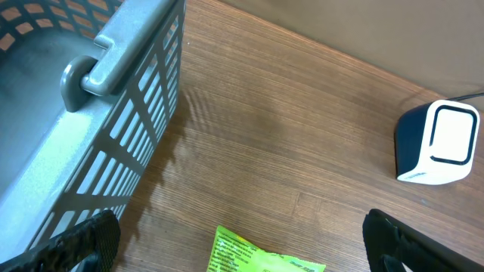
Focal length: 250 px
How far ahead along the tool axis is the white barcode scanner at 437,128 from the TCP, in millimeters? About 257 mm
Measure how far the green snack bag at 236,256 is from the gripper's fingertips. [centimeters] About 24.3 cm
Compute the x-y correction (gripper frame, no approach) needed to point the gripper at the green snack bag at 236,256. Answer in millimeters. 8 mm left / 199 mm down
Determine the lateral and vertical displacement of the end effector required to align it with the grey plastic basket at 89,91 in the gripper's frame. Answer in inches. 2.9 in left / 1.6 in up
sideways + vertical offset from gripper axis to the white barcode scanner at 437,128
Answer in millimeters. 286 mm right / 74 mm down
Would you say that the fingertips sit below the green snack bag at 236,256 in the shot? No
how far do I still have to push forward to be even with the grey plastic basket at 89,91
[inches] About 1.8 in
